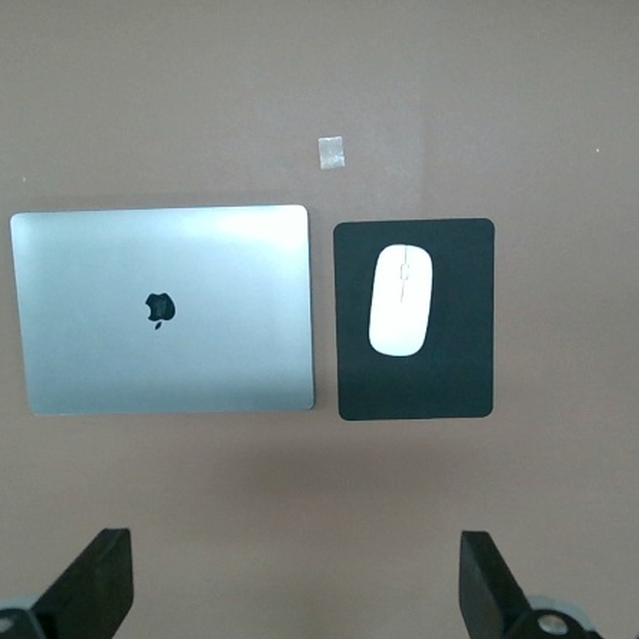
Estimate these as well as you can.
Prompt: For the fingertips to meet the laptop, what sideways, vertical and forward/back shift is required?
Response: Head 15.2 cm to the left, 5.1 cm up and 40.9 cm forward.

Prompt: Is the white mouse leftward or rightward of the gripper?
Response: Easy: right.

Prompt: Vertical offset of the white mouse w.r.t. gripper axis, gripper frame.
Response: Moving 7.3 cm up aligns it.

